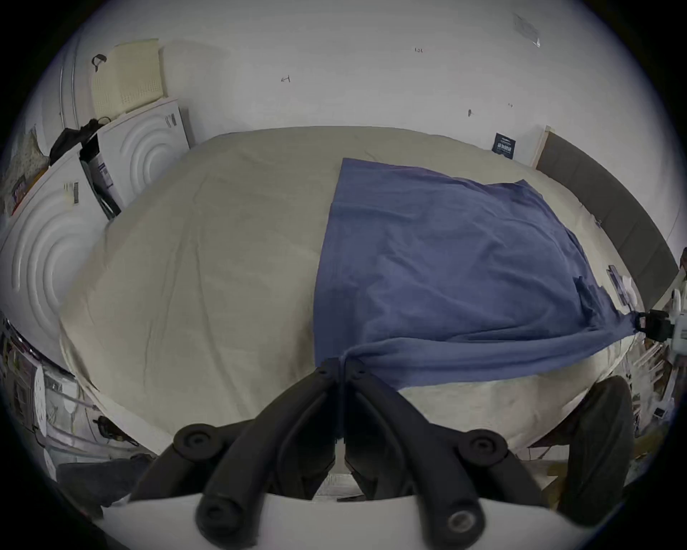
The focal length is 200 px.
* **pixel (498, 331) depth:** 168 mm
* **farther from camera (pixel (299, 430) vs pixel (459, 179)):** pixel (459, 179)
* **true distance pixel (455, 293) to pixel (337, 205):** 207 mm
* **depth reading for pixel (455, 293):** 200 mm
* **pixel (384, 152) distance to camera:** 484 mm
